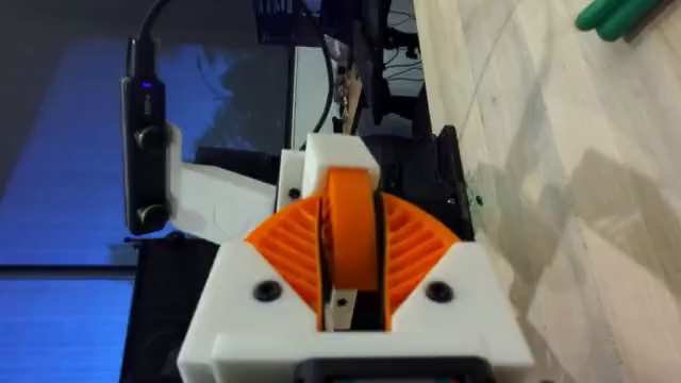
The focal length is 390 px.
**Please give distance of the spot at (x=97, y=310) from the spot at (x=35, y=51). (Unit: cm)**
About 178.3 cm, straight-line.

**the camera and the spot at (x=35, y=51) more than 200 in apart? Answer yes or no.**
No

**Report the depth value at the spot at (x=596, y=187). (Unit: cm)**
Close to 24.0 cm.

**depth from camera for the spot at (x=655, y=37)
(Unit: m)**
About 0.203 m.

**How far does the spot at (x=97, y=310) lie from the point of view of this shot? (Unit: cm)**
206.9 cm from the camera.

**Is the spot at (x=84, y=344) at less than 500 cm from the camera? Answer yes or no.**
Yes

